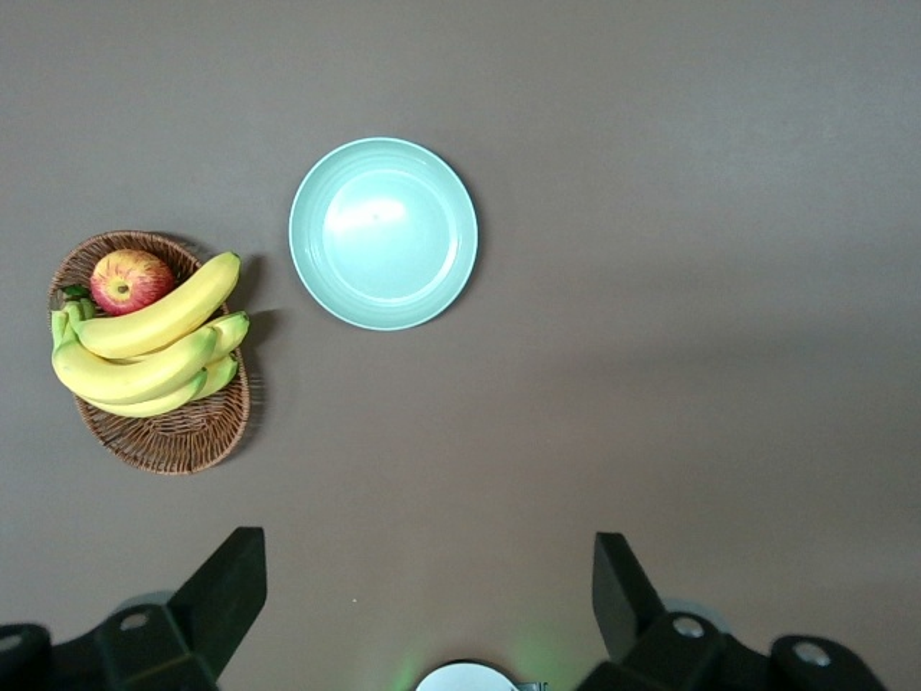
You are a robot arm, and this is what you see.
Q: Verify: width of the plate at (382, 229) > 150 mm?
A: yes
